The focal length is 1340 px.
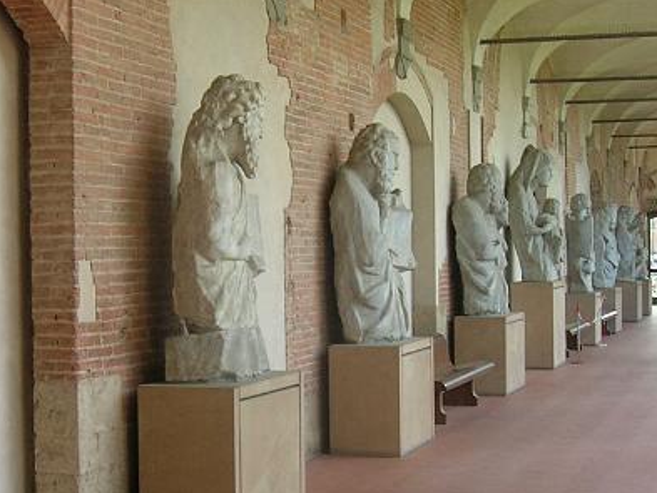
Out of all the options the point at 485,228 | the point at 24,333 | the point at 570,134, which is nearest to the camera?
the point at 24,333

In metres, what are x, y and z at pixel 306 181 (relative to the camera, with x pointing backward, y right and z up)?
(-11.44, -0.19, 0.55)

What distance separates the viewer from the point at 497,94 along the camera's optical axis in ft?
68.4

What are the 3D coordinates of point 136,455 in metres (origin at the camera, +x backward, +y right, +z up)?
(-8.11, -1.17, -1.27)

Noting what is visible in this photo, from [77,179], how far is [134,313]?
1.04 m

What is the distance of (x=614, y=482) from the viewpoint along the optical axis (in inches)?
388

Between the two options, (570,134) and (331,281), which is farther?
(570,134)

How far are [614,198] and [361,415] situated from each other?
90.6ft

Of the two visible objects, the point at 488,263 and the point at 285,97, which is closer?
the point at 285,97

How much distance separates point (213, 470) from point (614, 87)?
25529mm

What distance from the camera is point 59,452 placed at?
299 inches

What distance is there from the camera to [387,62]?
14230 mm

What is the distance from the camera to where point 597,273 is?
27.7 m

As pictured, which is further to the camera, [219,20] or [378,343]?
[378,343]

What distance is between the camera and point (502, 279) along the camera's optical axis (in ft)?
55.4

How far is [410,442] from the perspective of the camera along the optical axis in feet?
37.4

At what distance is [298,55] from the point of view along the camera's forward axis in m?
11.4

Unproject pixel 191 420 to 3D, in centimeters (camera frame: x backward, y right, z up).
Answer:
(-787, -81, -103)

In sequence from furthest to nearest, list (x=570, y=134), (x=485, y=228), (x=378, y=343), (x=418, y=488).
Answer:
(x=570, y=134), (x=485, y=228), (x=378, y=343), (x=418, y=488)

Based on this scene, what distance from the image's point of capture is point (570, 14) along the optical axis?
844 inches

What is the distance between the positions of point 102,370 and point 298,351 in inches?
136

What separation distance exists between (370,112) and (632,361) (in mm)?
8419

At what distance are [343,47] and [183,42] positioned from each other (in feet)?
12.7
